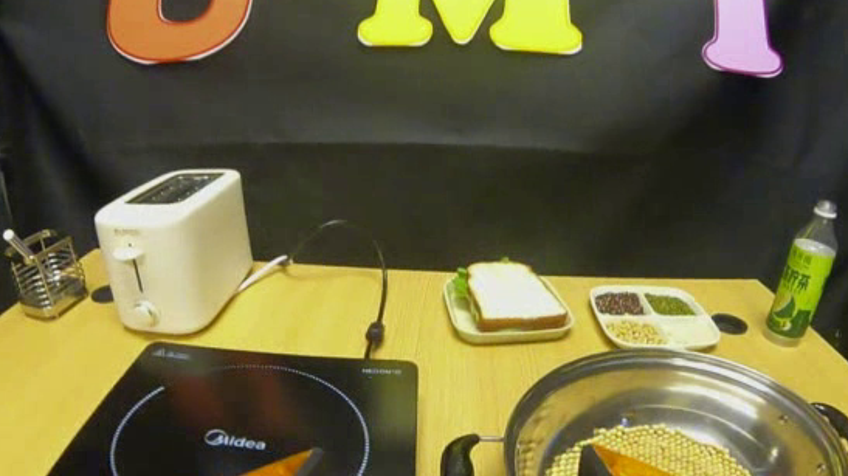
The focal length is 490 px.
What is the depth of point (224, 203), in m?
0.529
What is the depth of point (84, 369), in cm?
37.0
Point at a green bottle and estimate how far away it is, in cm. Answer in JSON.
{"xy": [813, 253], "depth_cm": 44.7}
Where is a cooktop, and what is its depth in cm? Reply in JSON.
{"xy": [205, 413], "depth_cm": 30.8}
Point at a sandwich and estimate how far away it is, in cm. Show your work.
Location: (503, 289)
Opposite edges: (463, 297), (554, 294)
Span in the image = sqrt((554 - 463)^2 + (297 - 294)^2) = 91 px
True span: about 10.4 cm
Distance from the camera = focal length * true span / span in the image = 490 * 10.4 / 91 = 56.0 cm
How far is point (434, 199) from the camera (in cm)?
71.7
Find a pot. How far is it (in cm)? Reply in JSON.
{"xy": [695, 393], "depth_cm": 36.1}
